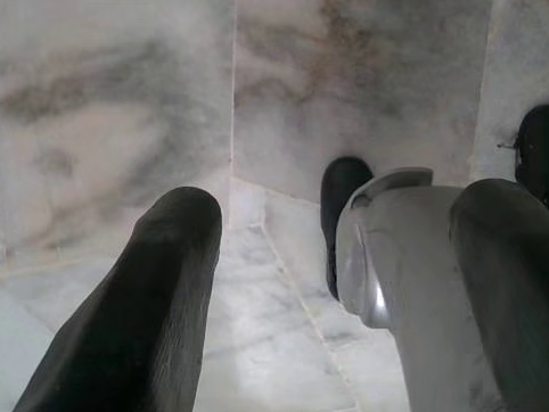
At what distance from the camera does pixel <97, 62> appear? No need to be exact.

around 58 cm

the depth at pixel <35, 279>? No need to be exact.

around 65 cm

distance from camera to pixel <120, 76>? No need to be exact.

around 58 cm

What's the distance to pixel <111, 25> from the camera position? No need to be exact.

around 57 cm

Estimate how far from the lens pixel <343, 81> is. No need to be exact.

around 57 cm

What is the Euclidean distance between pixel <97, 62> and pixel <35, 279>? No need to be exact.

around 31 cm

Work out how far pixel <324, 142> is from the camera's viewpoint. No need to be exact.

around 59 cm

